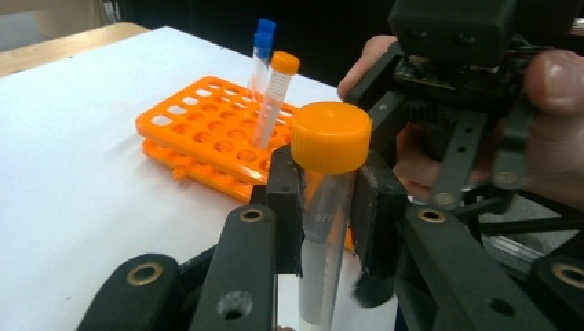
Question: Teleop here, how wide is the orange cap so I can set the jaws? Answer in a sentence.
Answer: It's about 2.3 cm across.

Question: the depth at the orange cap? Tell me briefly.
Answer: 8.3 cm or so.

